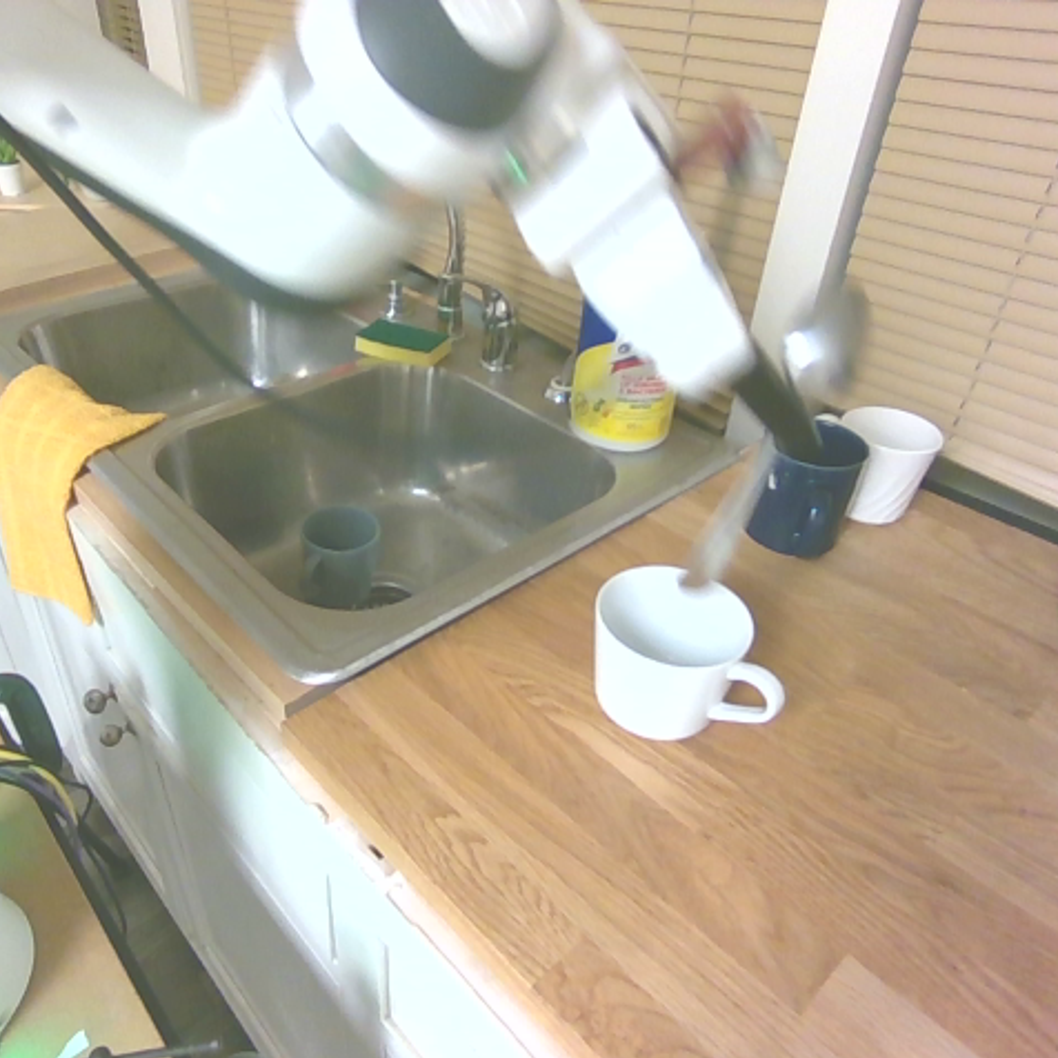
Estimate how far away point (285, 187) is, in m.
0.358
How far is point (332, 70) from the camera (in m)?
0.316
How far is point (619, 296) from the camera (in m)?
0.369
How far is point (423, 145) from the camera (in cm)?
33.0
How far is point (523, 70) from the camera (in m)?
0.336
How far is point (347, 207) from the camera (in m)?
0.359
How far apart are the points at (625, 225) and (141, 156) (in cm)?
20.5
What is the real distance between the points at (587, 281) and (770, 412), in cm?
16.0
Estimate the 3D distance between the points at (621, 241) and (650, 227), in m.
0.012
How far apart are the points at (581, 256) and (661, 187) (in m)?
0.041
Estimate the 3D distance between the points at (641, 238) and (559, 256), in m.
0.037
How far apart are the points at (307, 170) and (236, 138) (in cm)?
3.9
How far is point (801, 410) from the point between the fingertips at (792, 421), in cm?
1.3
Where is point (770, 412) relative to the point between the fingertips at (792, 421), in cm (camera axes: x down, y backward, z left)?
-0.3, 1.0, 1.7
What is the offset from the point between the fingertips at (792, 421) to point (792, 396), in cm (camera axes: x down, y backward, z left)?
-1.1, 1.7, 0.8
